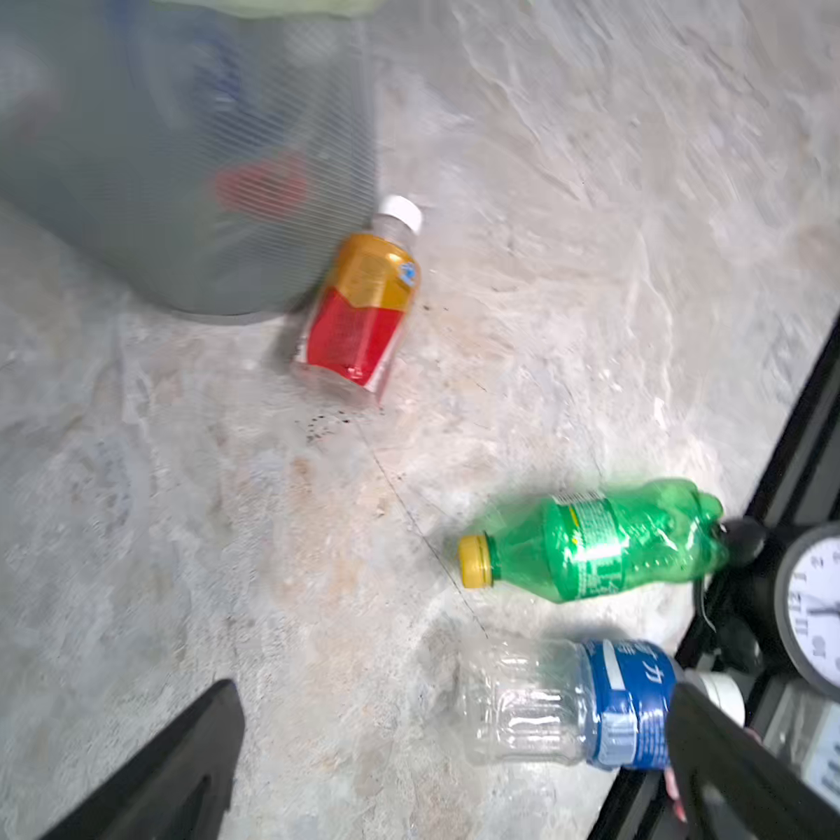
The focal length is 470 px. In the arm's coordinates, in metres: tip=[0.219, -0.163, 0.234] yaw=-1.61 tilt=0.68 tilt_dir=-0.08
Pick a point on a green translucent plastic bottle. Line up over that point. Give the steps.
Green translucent plastic bottle: pixel (591, 544)
Spot straight below the gripper: (445, 581)
Offset right in the picture ~ 0.083 m
Offset up in the picture ~ 0.023 m
Picture right, in the arm's axes = (cos(yaw), sin(yaw)) = (cos(-1.61), sin(-1.61)) = (-0.039, -0.999)
Picture up, in the arm's axes = (-sin(yaw), cos(yaw)) = (0.999, -0.039)
Move = offset right * picture right + offset up * picture up = 0.083 * (-0.039, -0.999) + 0.023 * (0.999, -0.039) = (0.020, -0.084) m
Target = tip + move = (0.219, -0.163) + (0.020, -0.084) = (0.239, -0.247) m
Length of the move = sqrt(0.020**2 + (-0.084)**2) = 0.086 m
Lined up before the move (within 0.02 m)? 0.086 >= 0.02, so no
